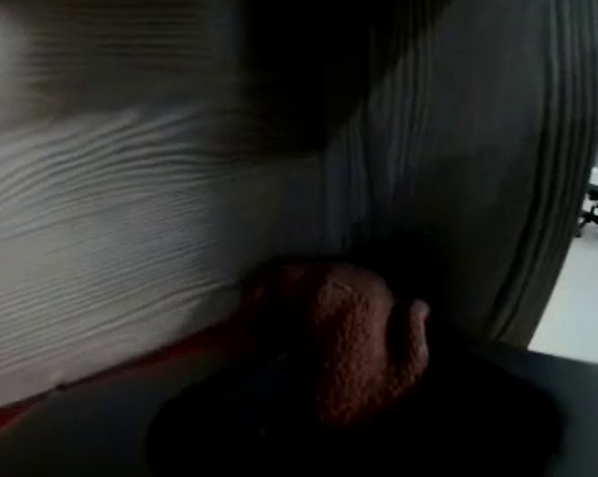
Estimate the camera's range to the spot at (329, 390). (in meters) About 0.086 meters
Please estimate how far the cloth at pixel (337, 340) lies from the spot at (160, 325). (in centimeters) About 10.4 centimeters
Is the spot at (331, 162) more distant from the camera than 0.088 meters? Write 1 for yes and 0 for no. 1
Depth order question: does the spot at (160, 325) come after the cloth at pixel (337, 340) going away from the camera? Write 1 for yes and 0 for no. 1
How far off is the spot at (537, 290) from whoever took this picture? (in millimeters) About 82 millimeters
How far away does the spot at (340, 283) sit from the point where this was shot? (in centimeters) About 10.1 centimeters
